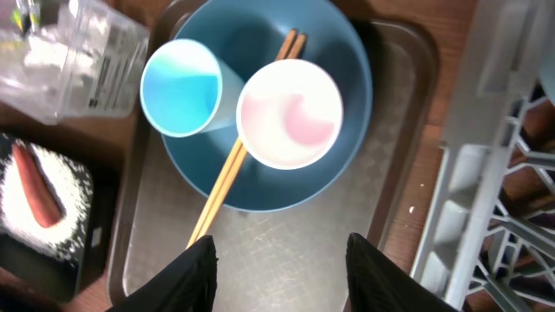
Is the pointing axis of your fingers within 2 inches of the light-blue cup at (x=192, y=86)? Answer: No.
What lateral offset separates the carrot at (x=47, y=213) from the gripper's fingertips? Answer: From here, 12.3 inches left.
side-to-side offset of the brown serving tray at (x=282, y=274) from fingertips Answer: Looks like 0.3 inches right.
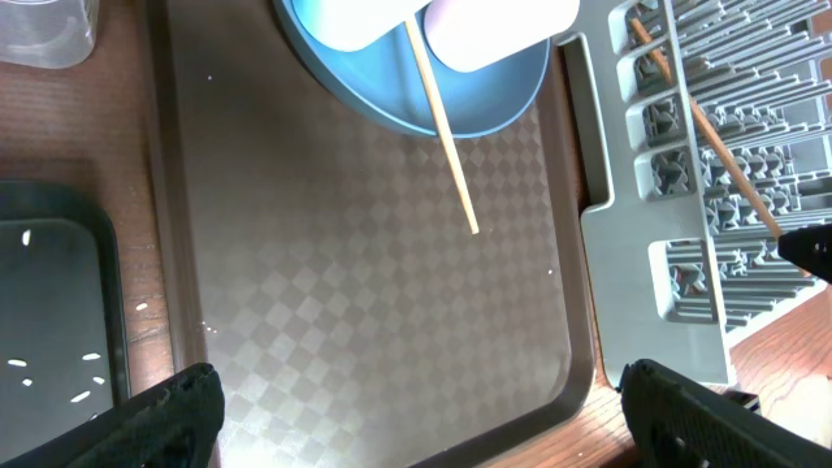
What lateral offset separates the black tray at (x=61, y=323) from the gripper's fingertips? Answer: From here, 6.2 inches left.
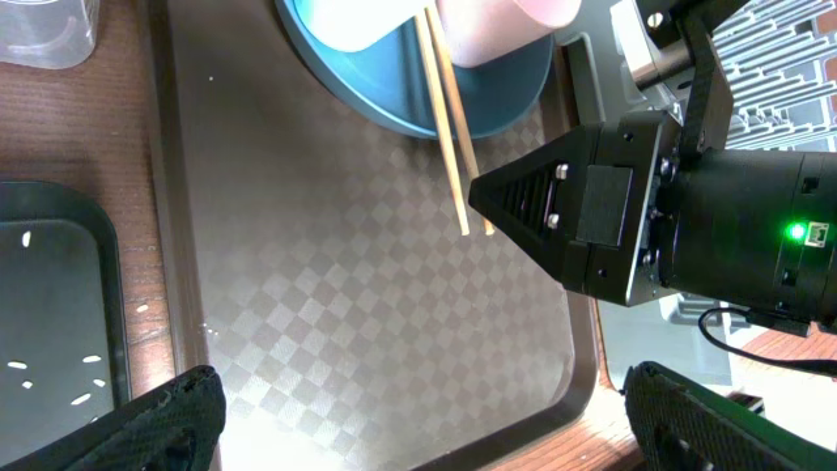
What lateral offset separates the black tray at (x=62, y=326) from the gripper's fingertips? Answer: From here, 6.2 inches left.
